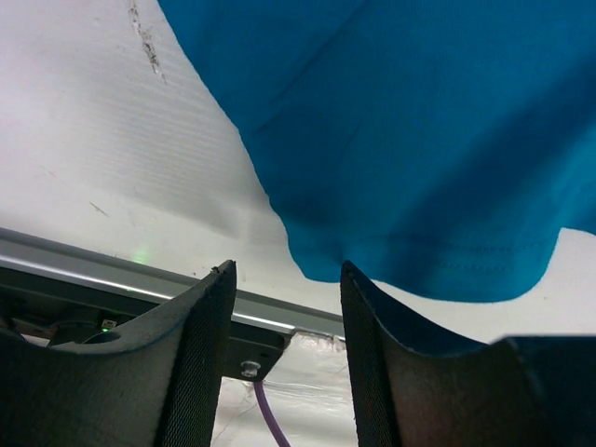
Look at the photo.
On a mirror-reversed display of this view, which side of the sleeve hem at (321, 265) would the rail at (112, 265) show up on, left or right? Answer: Right.
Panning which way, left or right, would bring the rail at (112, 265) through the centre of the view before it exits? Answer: Left.
